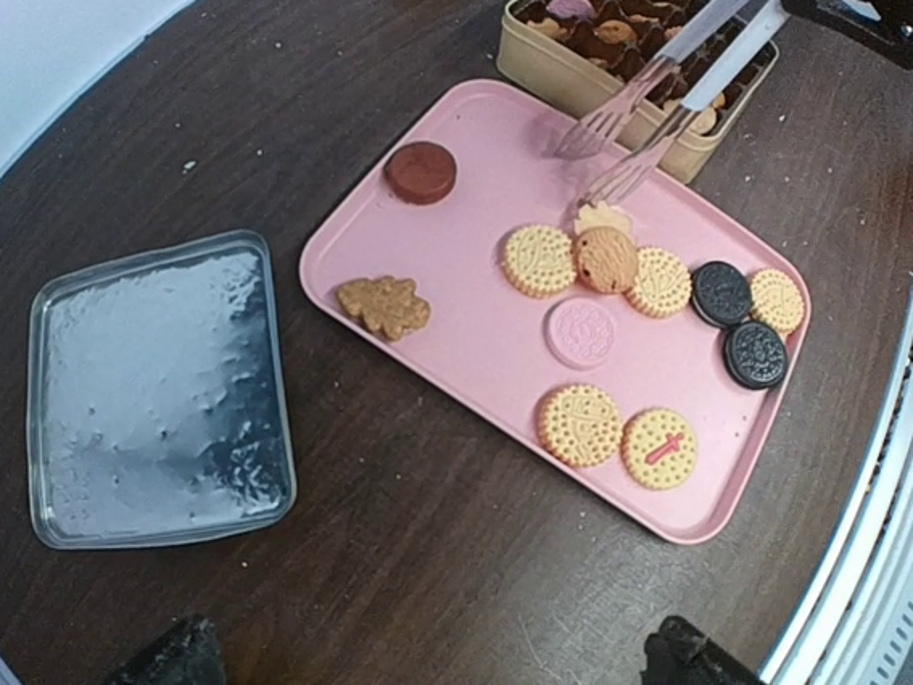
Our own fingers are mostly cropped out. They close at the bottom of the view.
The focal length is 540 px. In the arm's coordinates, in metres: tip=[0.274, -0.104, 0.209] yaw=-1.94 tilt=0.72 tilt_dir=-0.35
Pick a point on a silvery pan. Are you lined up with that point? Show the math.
Silvery pan: at (158, 392)
Spot straight below the gripper: (437, 576)
Error right in the picture ≈ -0.173 m
Error up in the picture ≈ 0.100 m
Picture right, in the arm's axes = (cos(yaw), sin(yaw)) = (cos(-1.94), sin(-1.94)) = (-0.361, -0.933)
Picture up, in the arm's axes = (-sin(yaw), cos(yaw)) = (0.933, -0.361)
Move = error right × picture right + error up × picture up = -0.173 × (-0.361, -0.933) + 0.100 × (0.933, -0.361) = (0.156, 0.125) m
Goal = tip + move = (0.274, -0.104) + (0.156, 0.125) = (0.430, 0.021) m
Distance to move = √(0.156² + 0.125²) = 0.200 m
Lined up (within 0.02 m)? 0.200 ≥ 0.02, so no
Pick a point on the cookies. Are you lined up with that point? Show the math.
Cookies: at (583, 426)
Spot straight below the gripper: (437, 576)
Error right in the picture ≈ 0.082 m
Error up in the picture ≈ 0.083 m
Picture right, in the arm's axes = (cos(yaw), sin(yaw)) = (cos(-1.94), sin(-1.94)) = (-0.361, -0.933)
Picture up, in the arm's axes = (-sin(yaw), cos(yaw)) = (0.933, -0.361)
Move = error right × picture right + error up × picture up = 0.082 × (-0.361, -0.933) + 0.083 × (0.933, -0.361) = (0.048, -0.106) m
Goal = tip + move = (0.274, -0.104) + (0.048, -0.106) = (0.322, -0.210) m
Distance to move = √(0.048² + (-0.106)²) = 0.116 m
Lined up (within 0.02 m)? 0.116 ≥ 0.02, so no
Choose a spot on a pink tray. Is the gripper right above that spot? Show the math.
Pink tray: at (462, 315)
Spot straight below the gripper: (437, 576)
Error right in the picture ≈ 0.014 m
Error up in the picture ≈ 0.151 m
Picture right, in the arm's axes = (cos(yaw), sin(yaw)) = (cos(-1.94), sin(-1.94)) = (-0.361, -0.933)
Picture up, in the arm's axes = (-sin(yaw), cos(yaw)) = (0.933, -0.361)
Move = error right × picture right + error up × picture up = 0.014 × (-0.361, -0.933) + 0.151 × (0.933, -0.361) = (0.136, -0.068) m
Goal = tip + move = (0.274, -0.104) + (0.136, -0.068) = (0.410, -0.172) m
Distance to move = √(0.136² + (-0.068)²) = 0.152 m
Lined up (within 0.02 m)? 0.152 ≥ 0.02, so no
